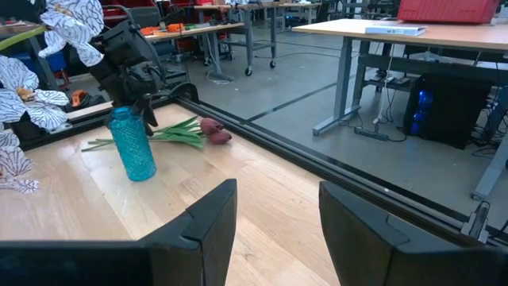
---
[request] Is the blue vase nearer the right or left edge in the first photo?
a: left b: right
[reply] a
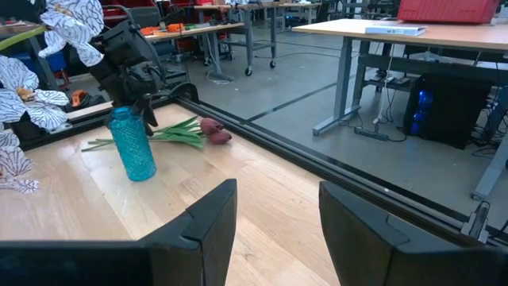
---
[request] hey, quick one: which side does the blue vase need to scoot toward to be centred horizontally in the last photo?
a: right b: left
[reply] a
